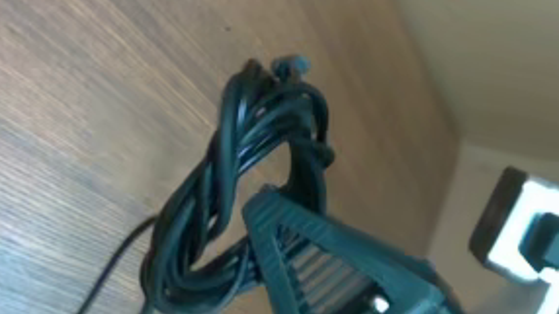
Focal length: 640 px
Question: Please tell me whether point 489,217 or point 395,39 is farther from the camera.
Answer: point 395,39

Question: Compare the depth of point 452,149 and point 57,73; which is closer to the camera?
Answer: point 57,73

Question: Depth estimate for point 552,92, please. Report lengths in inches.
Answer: 28.9 inches

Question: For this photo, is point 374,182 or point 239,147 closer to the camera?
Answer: point 239,147

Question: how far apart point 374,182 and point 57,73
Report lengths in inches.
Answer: 17.1 inches

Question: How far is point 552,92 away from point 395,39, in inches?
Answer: 8.1 inches

